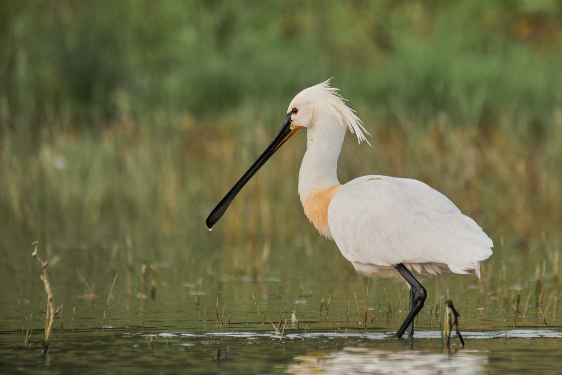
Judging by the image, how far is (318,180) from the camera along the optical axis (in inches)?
637

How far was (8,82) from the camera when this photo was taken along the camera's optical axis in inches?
1287

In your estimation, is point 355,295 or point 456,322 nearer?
point 456,322

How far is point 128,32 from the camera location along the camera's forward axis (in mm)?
43406

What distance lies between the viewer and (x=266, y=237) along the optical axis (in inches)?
909

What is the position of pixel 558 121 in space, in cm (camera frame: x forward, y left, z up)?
(2375, -313, 75)

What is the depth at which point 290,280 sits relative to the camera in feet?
63.9

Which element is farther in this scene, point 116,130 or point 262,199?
point 116,130

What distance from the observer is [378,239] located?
14.7m

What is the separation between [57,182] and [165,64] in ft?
60.7

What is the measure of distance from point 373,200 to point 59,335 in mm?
2469

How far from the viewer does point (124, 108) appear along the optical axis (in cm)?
2589

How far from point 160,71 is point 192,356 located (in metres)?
31.0

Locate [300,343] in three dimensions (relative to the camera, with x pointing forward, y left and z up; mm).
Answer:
(13344, -123, -986)

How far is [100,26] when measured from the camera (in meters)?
39.6

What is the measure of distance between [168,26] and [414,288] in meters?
34.2

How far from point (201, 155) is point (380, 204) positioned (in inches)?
612

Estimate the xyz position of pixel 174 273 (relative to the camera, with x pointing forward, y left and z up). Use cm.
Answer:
(2017, 102, -82)

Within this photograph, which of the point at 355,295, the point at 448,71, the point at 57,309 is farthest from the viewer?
the point at 448,71

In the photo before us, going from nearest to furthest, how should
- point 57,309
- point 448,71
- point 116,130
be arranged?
point 57,309 → point 116,130 → point 448,71

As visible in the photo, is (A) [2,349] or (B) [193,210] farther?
(B) [193,210]

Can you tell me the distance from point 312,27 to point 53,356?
117ft

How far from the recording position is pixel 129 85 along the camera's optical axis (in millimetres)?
38219
